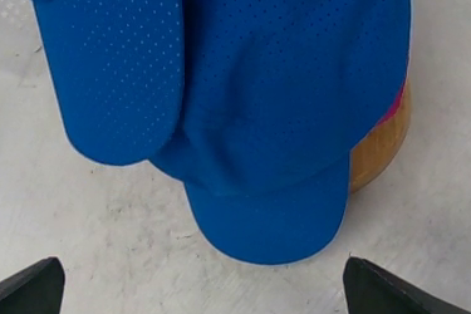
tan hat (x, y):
Tan hat not visible.
